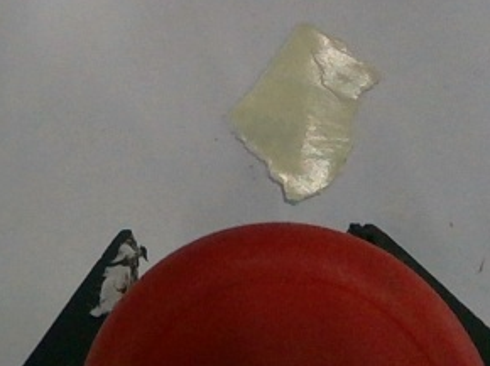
breadth of the tape scrap @ <304, 110>	0.024 m
3D distance between the red button @ <291, 365> and the tape scrap @ <304, 110>	0.087 m
camera-nearest of the red button @ <291, 365> and the tape scrap @ <304, 110>	the red button
